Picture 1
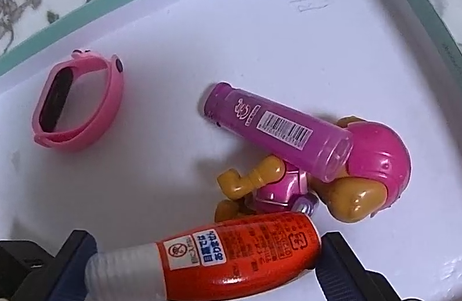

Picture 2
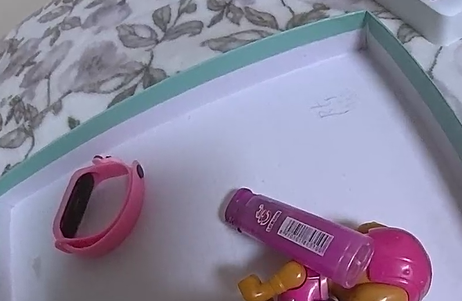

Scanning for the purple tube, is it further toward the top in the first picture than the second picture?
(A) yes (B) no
A
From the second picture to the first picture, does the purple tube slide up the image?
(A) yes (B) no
A
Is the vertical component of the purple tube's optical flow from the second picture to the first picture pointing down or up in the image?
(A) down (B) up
B
